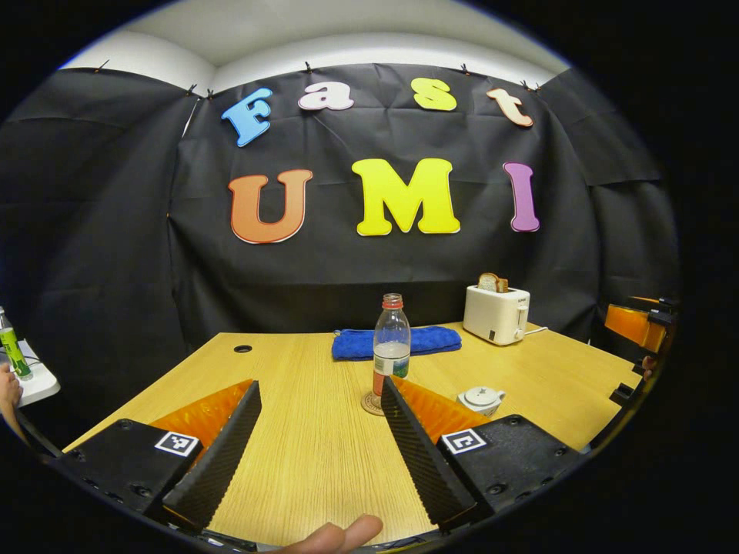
the spot at pixel (x=422, y=123) distance to camera	0.744 meters
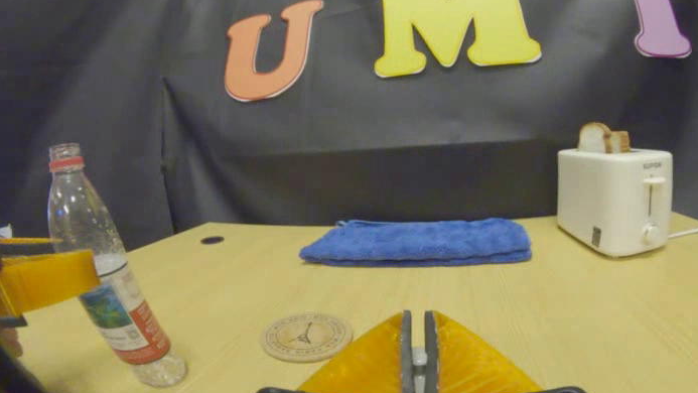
the spot at pixel (x=244, y=344) distance to camera	0.271 meters
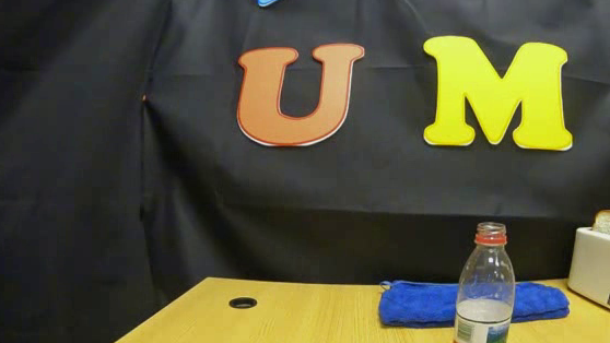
the spot at pixel (x=507, y=126) distance to camera	0.665 meters
